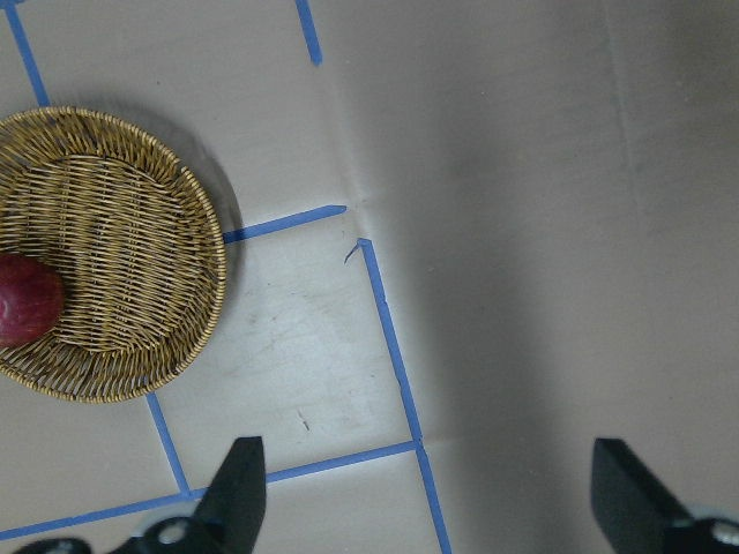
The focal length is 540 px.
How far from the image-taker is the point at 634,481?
0.380ft

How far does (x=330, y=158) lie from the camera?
466 millimetres

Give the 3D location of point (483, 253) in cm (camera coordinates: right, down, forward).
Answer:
(9.3, -2.1, 48.5)

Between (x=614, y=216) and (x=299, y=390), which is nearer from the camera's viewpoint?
(x=614, y=216)

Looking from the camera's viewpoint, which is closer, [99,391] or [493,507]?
[99,391]

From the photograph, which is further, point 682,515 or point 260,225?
point 260,225

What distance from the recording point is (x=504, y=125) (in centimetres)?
45.7

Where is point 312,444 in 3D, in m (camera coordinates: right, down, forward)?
(-0.066, 0.166, 0.532)

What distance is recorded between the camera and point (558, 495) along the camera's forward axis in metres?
0.543

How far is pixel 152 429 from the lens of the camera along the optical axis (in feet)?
1.740

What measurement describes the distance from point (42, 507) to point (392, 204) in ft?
1.559

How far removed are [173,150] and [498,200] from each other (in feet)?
0.935

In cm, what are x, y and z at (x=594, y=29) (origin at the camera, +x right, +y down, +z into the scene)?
(17.5, -20.2, 43.8)

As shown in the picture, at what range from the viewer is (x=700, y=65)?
1.458 ft

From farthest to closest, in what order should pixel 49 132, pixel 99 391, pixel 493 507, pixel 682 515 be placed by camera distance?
1. pixel 493 507
2. pixel 99 391
3. pixel 49 132
4. pixel 682 515

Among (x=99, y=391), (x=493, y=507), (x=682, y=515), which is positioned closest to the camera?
(x=682, y=515)

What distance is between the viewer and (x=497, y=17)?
0.437 m

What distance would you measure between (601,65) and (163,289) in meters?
0.425

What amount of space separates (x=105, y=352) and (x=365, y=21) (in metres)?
0.377

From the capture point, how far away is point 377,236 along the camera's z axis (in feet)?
1.581

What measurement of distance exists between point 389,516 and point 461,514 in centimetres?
7.3

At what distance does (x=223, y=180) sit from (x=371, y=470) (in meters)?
0.313

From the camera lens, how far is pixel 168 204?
1.552 ft
